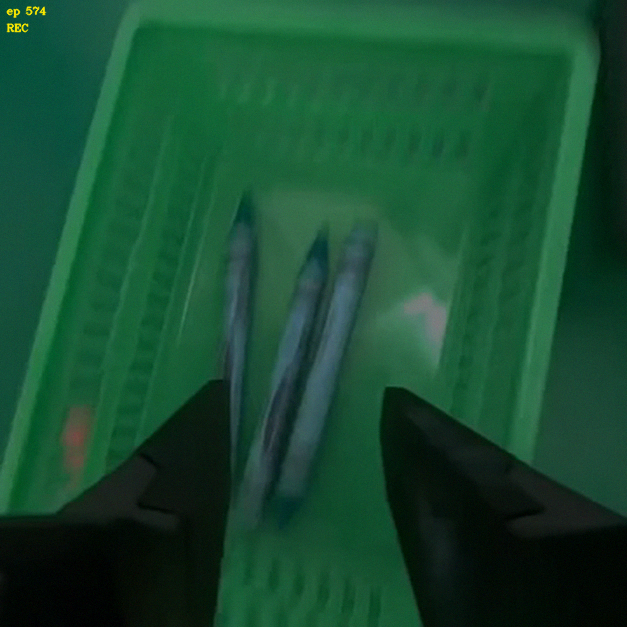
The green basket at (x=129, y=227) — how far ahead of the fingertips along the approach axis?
5.9 centimeters from the fingertips.
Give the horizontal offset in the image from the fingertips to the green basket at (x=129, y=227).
Maybe 4.6 centimeters left.
